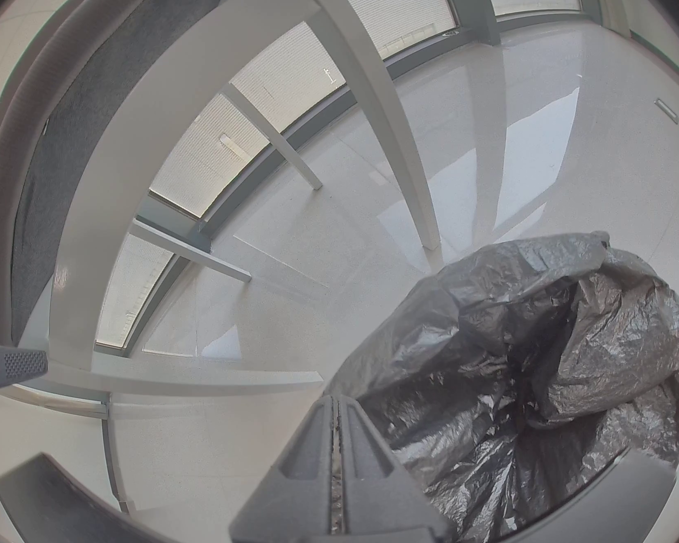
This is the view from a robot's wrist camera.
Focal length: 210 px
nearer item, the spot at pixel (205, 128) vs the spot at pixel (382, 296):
the spot at pixel (382, 296)
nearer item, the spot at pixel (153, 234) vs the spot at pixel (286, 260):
the spot at pixel (153, 234)
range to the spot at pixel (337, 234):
48.1cm
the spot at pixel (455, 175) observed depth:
38.4cm
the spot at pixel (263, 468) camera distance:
34.5cm
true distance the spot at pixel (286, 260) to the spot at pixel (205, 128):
58.6cm
